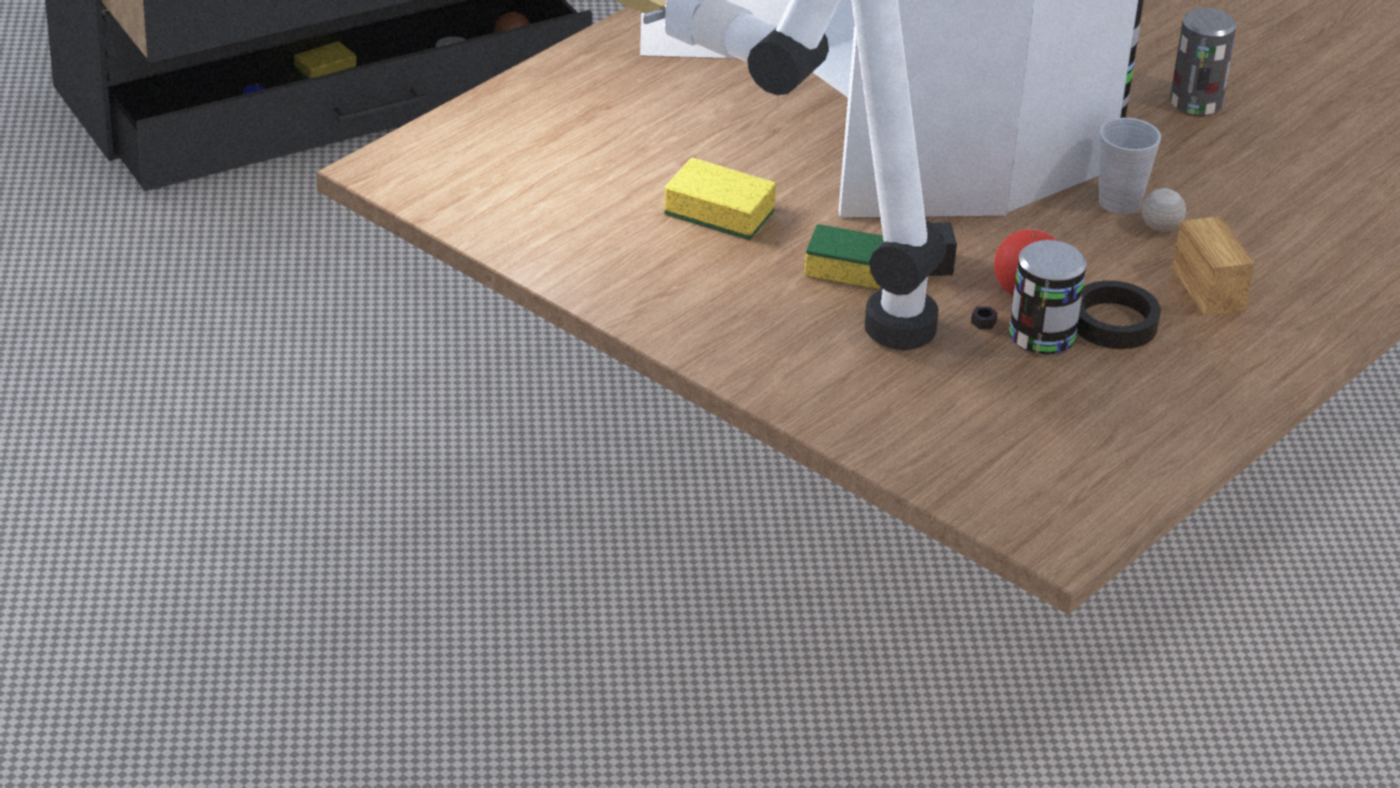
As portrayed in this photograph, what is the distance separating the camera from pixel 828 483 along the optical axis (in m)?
4.697

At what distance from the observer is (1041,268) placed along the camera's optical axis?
3339 mm

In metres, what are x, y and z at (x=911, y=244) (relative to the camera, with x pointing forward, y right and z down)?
(3.329, 0.230, -0.162)

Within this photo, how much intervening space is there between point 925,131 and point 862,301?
0.727 ft

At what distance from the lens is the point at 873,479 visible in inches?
126.36

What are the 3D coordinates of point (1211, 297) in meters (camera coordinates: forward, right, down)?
(3.458, 0.577, -0.109)

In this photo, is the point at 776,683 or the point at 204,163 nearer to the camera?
the point at 776,683

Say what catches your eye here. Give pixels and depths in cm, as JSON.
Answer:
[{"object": "can", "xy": [1047, 297], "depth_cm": 334.5}, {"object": "block", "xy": [1213, 265], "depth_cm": 343.6}]

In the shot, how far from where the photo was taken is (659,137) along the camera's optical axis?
3717 millimetres

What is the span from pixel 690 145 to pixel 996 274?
0.454m

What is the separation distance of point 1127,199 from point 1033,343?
1.043ft

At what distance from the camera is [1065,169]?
3.648 meters

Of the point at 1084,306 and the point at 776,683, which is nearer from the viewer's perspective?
the point at 1084,306

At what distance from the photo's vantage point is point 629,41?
3.894m

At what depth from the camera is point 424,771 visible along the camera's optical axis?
416.1 cm

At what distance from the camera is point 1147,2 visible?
4.033 m

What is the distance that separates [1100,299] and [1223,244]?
152 millimetres

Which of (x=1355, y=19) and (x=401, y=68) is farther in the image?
(x=401, y=68)
